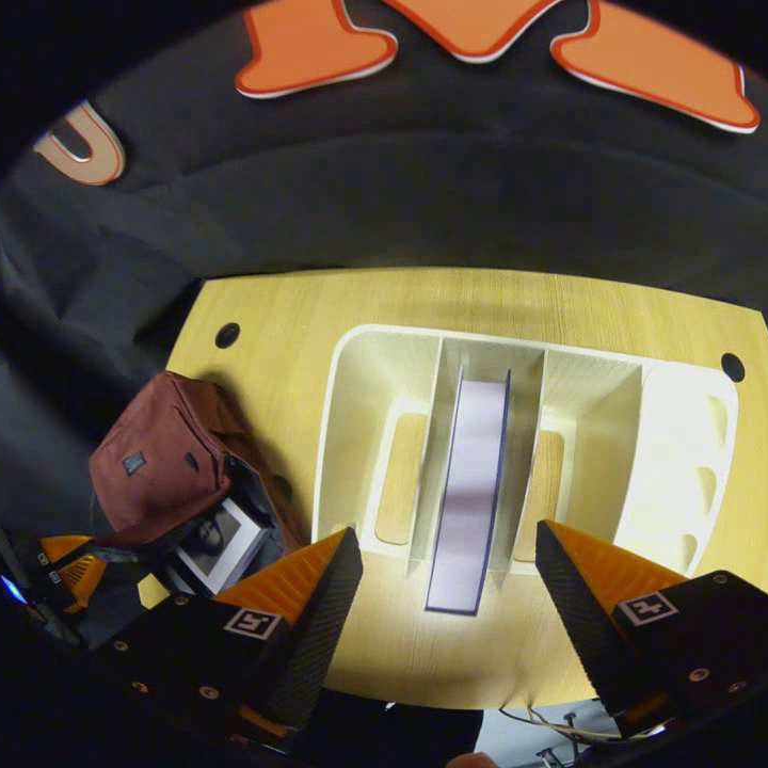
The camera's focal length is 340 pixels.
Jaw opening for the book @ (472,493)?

2.9 centimetres

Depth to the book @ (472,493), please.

17.5 centimetres

